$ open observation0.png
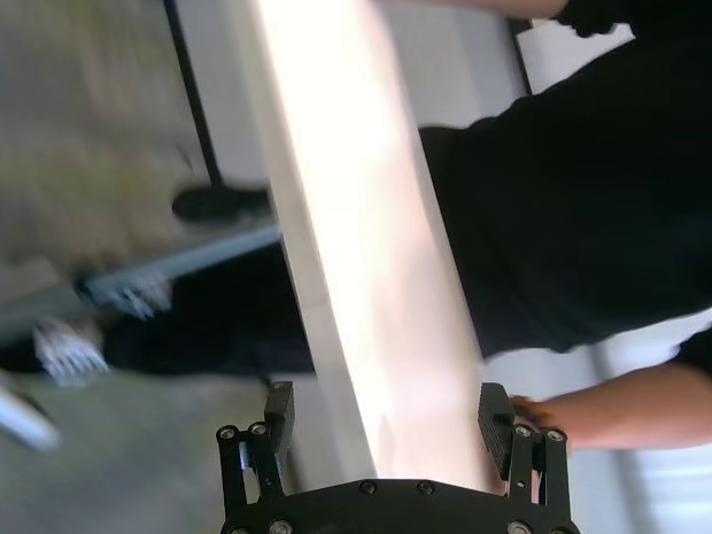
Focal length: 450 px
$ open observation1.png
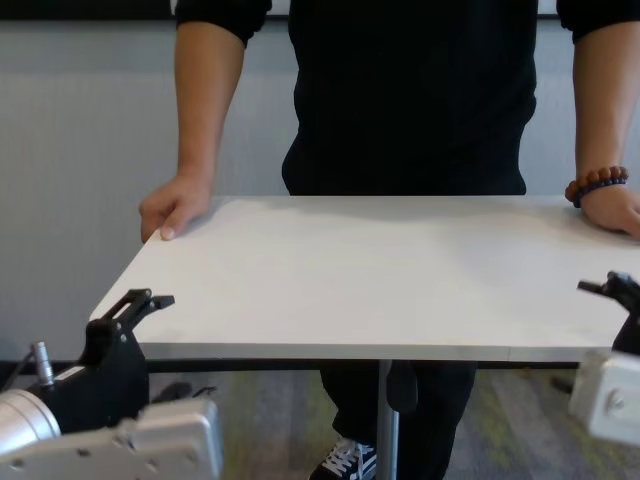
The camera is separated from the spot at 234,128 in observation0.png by 1.4m.
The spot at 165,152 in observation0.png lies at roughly 1.4m from the camera.
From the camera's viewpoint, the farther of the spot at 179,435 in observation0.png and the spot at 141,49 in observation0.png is the spot at 141,49 in observation0.png.
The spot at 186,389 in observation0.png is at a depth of 1.2m.
